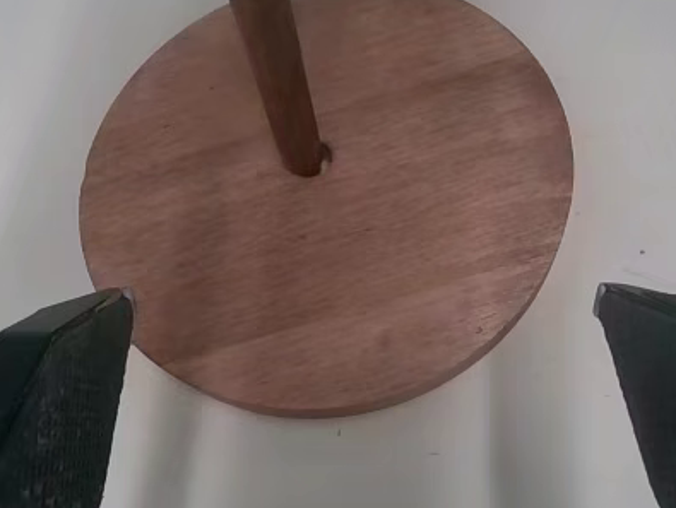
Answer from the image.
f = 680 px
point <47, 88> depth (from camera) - 9.5 in
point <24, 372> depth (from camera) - 2.7 in
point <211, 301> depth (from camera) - 7.2 in
